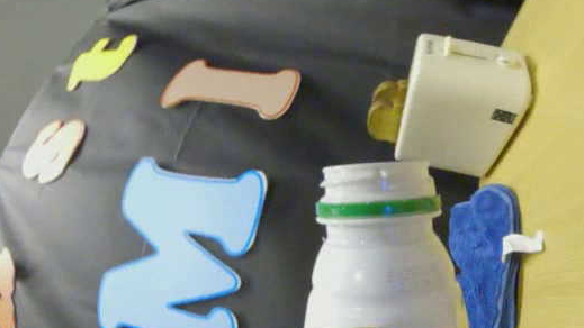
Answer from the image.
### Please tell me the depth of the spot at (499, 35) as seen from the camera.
65.7 cm

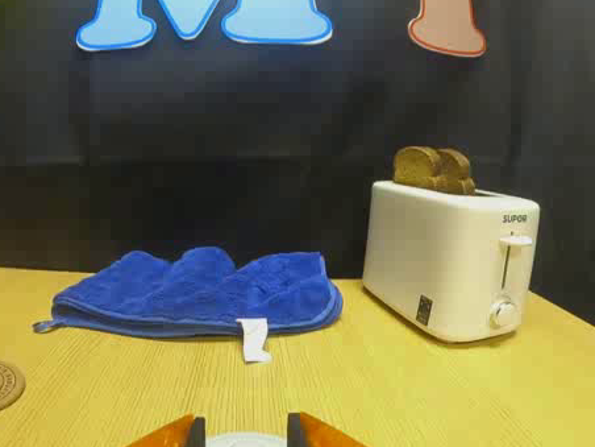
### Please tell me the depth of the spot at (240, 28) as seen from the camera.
58.6 cm

